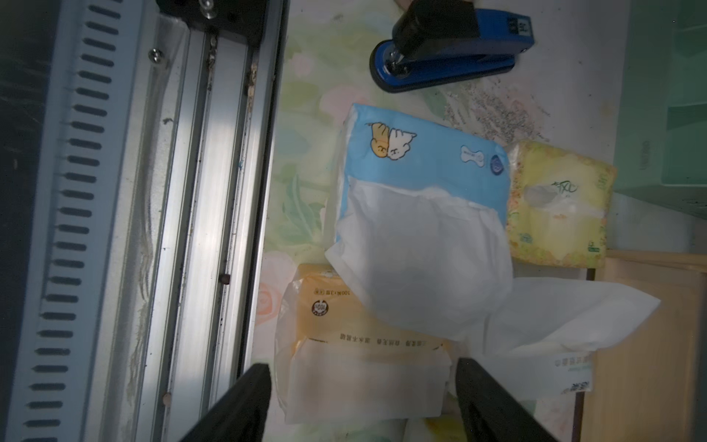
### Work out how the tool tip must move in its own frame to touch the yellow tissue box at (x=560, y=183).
right: 0.183 m, then up: 0.022 m, then forward: 0.158 m

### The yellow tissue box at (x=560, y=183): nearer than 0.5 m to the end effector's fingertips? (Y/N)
Y

